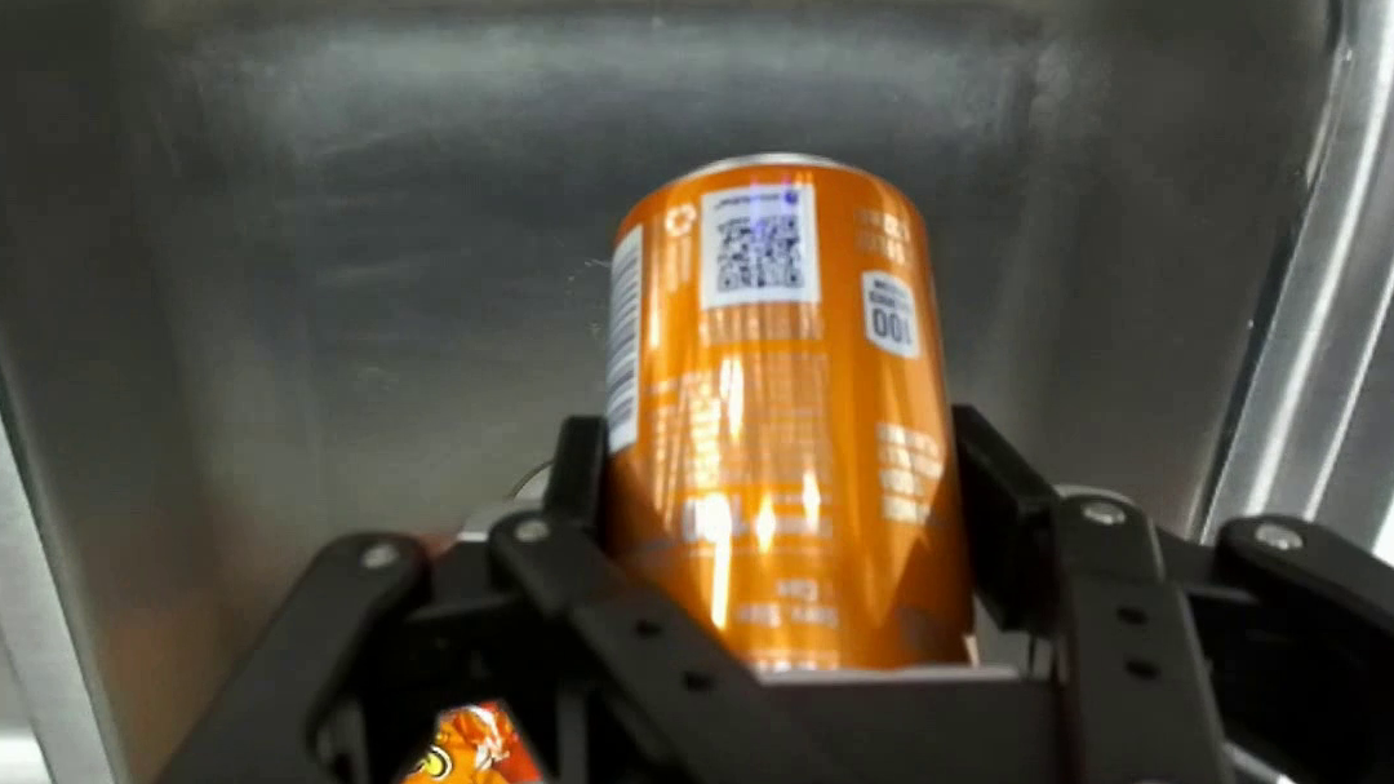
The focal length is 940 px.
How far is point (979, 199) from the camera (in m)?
0.366
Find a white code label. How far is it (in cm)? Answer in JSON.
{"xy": [886, 295], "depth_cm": 14.6}
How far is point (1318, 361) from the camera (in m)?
0.263
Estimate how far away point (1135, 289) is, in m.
0.313
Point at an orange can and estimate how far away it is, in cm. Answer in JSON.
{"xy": [782, 472], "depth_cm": 13.0}
